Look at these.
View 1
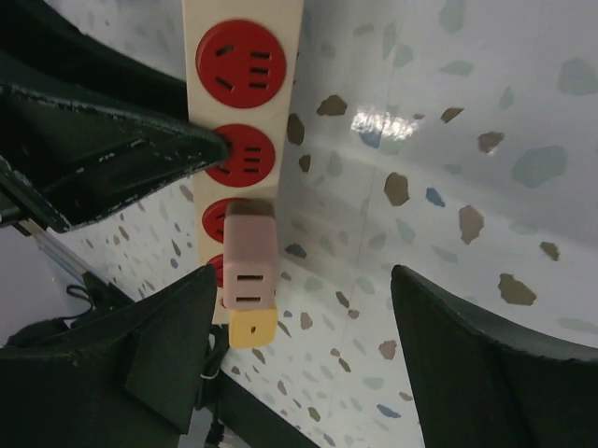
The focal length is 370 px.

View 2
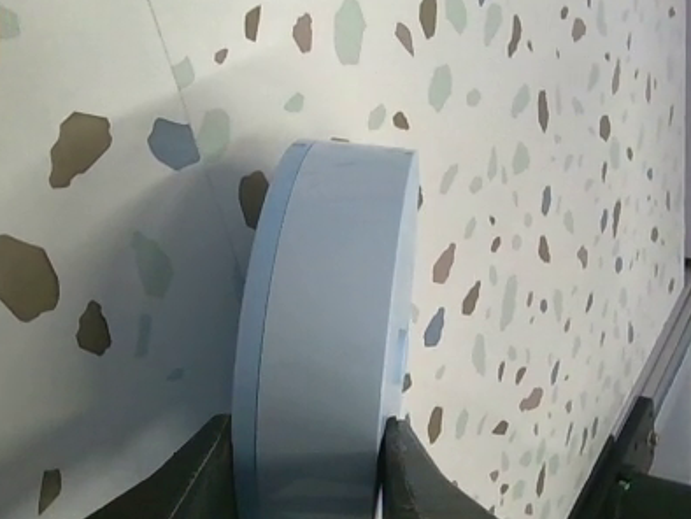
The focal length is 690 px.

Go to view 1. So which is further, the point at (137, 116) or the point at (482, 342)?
The point at (137, 116) is deeper.
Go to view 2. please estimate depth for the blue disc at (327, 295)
It's 12.4 cm away.
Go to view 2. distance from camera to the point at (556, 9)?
Somewhere near 34.8 cm.
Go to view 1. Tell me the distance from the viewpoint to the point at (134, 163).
Roughly 16.5 cm.
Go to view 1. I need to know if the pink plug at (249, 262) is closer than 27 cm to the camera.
Yes.
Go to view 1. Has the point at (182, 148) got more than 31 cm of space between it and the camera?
No.
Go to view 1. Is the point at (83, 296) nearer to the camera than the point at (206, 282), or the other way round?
The point at (206, 282), it seems.
